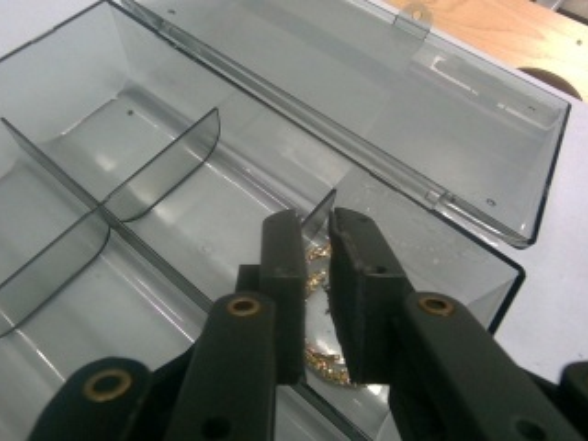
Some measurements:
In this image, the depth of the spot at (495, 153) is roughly 7 inches.
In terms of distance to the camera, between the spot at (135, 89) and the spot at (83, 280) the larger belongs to the spot at (135, 89).
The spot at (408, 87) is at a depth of 8 inches.
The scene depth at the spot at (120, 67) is 7 inches.
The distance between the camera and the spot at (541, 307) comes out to 6 inches.
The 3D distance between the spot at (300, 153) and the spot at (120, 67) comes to 4 inches.
